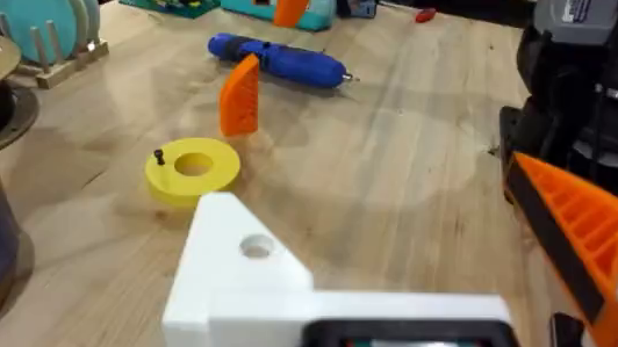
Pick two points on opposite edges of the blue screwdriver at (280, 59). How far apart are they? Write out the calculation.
Physical size ~ 4.2 cm
Opposite edges: (277, 75), (283, 46)
Size in the image = sqrt((283 - 277)**2 + (75 - 46)**2) = 30 px
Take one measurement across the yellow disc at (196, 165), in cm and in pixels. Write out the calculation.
Physical size ~ 9.0 cm
Opposite edges: (151, 192), (231, 146)
Size in the image = sqrt((231 - 151)**2 + (192 - 146)**2) = 92 px
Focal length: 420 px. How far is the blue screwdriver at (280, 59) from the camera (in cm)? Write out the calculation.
Depth = focal length * physical size / size in the image = 420 * 4.2 / 30 = 58.8 cm
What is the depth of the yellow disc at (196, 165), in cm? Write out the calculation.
Depth = focal length * physical size / size in the image = 420 * 9.0 / 92 = 41.1 cm
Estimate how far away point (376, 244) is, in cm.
37.1
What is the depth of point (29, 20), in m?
0.536
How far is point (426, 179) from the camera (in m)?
0.453
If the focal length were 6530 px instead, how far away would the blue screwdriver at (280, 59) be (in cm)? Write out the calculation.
Depth = focal length * physical size / size in the image = 6530 * 4.2 / 30 = 914.2 cm
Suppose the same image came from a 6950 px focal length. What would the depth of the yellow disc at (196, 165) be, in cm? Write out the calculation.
Depth = focal length * physical size / size in the image = 6950 * 9.0 / 92 = 679.9 cm
